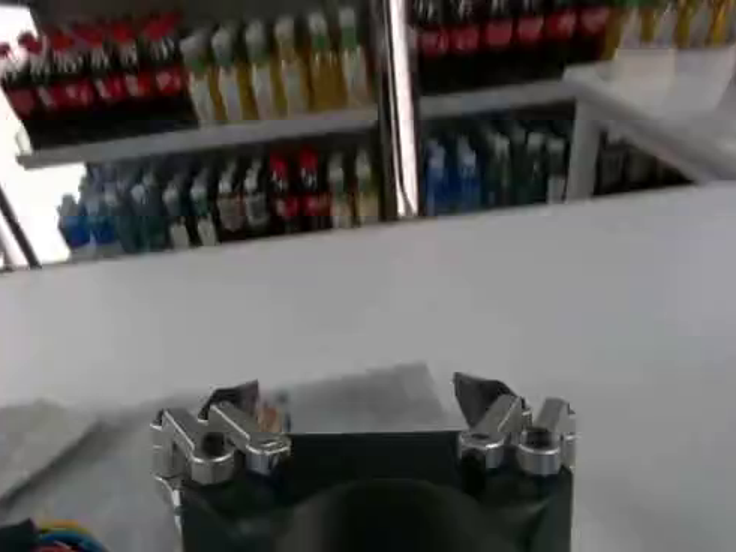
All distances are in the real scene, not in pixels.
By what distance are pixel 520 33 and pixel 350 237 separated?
2.803ft

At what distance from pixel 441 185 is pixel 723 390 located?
1.01m

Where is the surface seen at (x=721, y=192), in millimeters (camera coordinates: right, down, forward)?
(309, -73, 445)

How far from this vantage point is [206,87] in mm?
1105

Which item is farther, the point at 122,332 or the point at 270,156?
the point at 270,156

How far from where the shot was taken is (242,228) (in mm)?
1290

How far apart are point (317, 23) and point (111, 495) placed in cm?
103.3

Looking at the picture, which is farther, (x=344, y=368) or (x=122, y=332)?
(x=122, y=332)

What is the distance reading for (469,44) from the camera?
106.9 centimetres

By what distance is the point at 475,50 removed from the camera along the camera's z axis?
107.9 cm

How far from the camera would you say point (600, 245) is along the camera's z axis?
395 millimetres

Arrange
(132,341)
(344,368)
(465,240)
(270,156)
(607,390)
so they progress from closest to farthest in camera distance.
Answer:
(607,390)
(344,368)
(132,341)
(465,240)
(270,156)

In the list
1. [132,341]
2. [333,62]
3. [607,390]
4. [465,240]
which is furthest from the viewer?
[333,62]

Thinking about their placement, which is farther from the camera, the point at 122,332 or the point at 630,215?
the point at 630,215

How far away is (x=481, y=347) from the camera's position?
0.32 m

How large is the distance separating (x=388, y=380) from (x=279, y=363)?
0.241 feet

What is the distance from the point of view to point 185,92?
112.4 centimetres

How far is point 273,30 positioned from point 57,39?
18.80 inches

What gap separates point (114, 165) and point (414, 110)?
796 millimetres

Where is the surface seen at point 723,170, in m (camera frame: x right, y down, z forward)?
(0.388, -0.115, 0.556)

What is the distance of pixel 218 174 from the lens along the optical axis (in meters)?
1.30

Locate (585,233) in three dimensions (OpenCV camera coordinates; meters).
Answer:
(0.177, -0.035, 0.412)

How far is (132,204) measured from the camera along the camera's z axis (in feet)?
4.15
